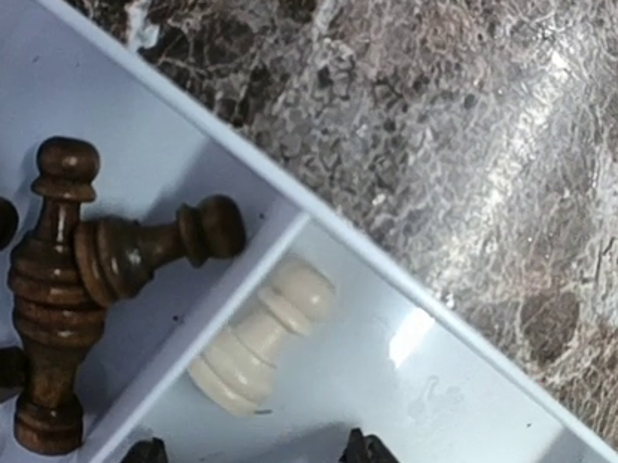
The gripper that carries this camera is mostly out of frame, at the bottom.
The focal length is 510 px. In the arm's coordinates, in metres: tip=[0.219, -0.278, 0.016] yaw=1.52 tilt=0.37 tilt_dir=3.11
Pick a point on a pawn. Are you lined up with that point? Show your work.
Pawn: pixel (236, 368)
Spot straight below the gripper: (257, 455)
Gap right in the picture ≈ -0.003 m
Gap up in the picture ≈ 0.024 m
Picture right, in the arm's axes = (cos(yaw), sin(yaw)) = (cos(1.52), sin(1.52)) = (0.051, 0.999)
Picture up, in the arm's axes = (-sin(yaw), cos(yaw)) = (-0.999, 0.051)
Move = gap right * picture right + gap up * picture up = -0.003 * (0.051, 0.999) + 0.024 * (-0.999, 0.051) = (-0.024, -0.002) m
New position = tip + move = (0.219, -0.278) + (-0.024, -0.002) = (0.195, -0.280) m
Length of the move = sqrt((-0.024)^2 + (-0.002)^2) = 0.024 m
Lined up (within 0.02 m)? 0.024 >= 0.02, so no
